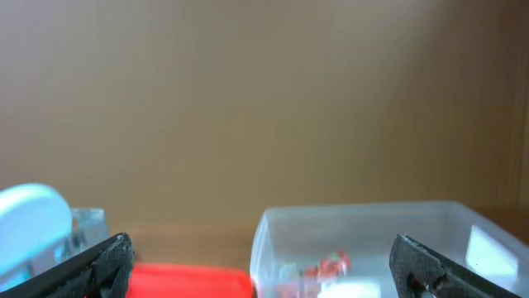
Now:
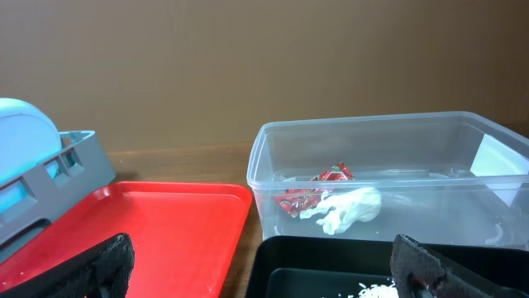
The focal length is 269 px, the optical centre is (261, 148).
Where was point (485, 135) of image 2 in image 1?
[473, 226]
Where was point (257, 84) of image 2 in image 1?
[259, 168]
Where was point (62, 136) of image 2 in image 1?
[73, 218]
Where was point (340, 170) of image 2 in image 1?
[339, 258]
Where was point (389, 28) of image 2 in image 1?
[377, 122]
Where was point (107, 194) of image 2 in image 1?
hidden
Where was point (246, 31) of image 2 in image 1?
[251, 122]
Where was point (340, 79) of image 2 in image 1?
[336, 165]
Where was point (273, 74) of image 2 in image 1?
[274, 159]
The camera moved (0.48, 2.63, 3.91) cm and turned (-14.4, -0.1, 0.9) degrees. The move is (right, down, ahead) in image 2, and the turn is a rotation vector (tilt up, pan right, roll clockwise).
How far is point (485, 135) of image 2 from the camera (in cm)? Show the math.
Match in image 1: (473, 226)
Lens distortion: small
Without the rotation = (473, 226) rotated by (14.4, 0.1, -0.9) degrees = (466, 153)
Disparity in x = 466 - 485 = -19 px
Pixels from centre = 466 - 261 = 205 px
Depth = (focal length · move right - pixels from centre · move ahead) / disparity = (269 · 0.48 - 205 · 3.91) / (-19) = (129.12 - 801.55) / (-19) = -672.43 / (-19) = 35.4 cm
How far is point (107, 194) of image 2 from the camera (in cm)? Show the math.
Match in image 1: hidden, so can't triangulate
Depth ≈ 48.4 cm
